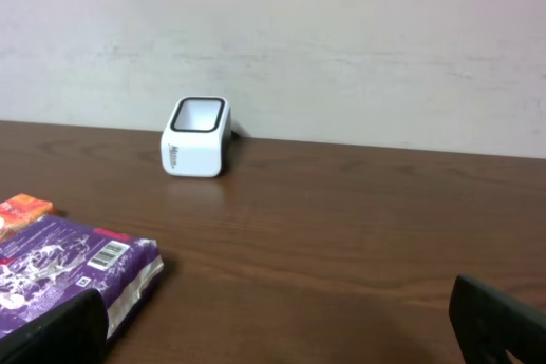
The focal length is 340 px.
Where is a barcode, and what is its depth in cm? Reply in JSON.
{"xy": [114, 249], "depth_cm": 28.1}
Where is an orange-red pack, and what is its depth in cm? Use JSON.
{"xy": [3, 221], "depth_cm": 36.3}
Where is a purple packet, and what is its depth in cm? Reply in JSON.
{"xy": [64, 257], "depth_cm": 26.5}
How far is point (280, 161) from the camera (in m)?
0.542
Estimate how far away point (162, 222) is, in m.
0.409
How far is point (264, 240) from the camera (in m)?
0.380
